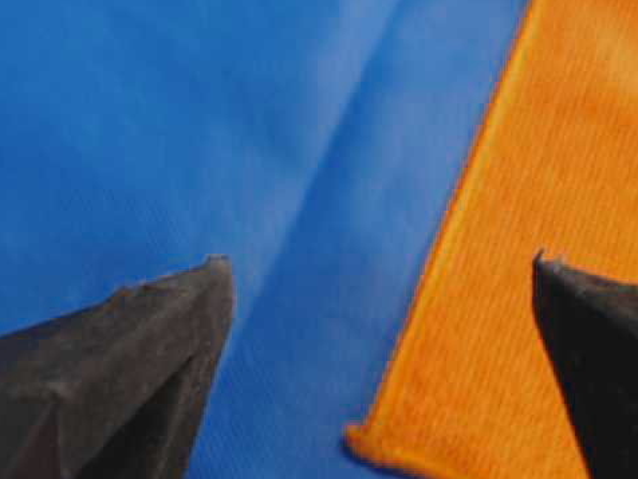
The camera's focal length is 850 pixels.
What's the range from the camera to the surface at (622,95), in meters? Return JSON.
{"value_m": 0.228}
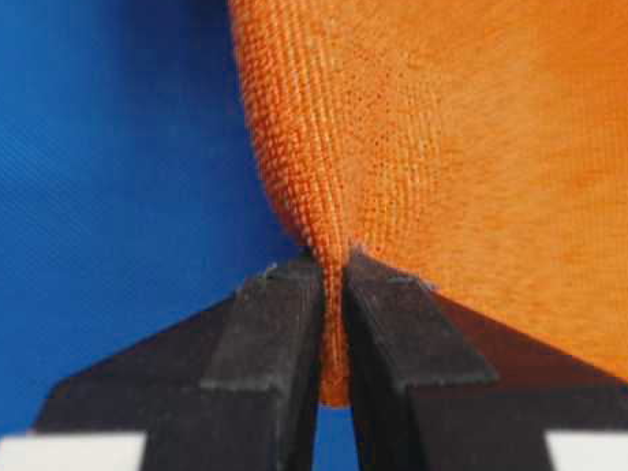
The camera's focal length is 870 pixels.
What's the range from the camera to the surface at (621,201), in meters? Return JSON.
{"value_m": 0.201}
